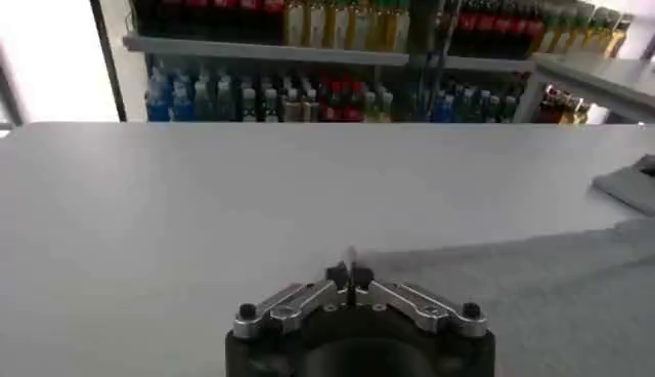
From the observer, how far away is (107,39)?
0.877 metres

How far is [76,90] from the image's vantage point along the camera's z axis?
1.608 metres

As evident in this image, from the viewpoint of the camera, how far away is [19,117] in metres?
1.606

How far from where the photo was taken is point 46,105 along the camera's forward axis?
1.612 m

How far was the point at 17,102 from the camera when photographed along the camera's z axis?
156.3 centimetres

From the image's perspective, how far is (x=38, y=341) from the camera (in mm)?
164

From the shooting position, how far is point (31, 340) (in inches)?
6.47

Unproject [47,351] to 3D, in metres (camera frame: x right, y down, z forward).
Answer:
(-0.134, 0.076, 0.161)

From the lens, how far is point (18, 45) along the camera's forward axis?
57.02 inches

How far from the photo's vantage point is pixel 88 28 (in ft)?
4.808
